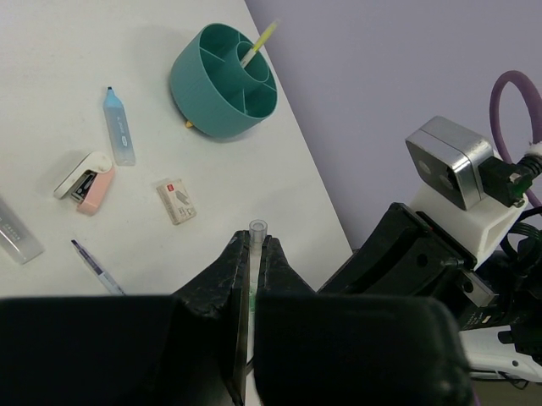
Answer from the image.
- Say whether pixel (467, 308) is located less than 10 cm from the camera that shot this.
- no
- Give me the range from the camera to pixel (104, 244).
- 36.4 cm
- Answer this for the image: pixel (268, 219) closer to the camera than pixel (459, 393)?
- no
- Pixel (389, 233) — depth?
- 20.3 cm
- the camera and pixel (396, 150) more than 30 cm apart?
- yes
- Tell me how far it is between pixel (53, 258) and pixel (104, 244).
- 5.1 cm
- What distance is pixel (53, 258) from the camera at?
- 32.5 cm
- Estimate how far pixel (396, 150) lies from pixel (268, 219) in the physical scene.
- 31.1 cm
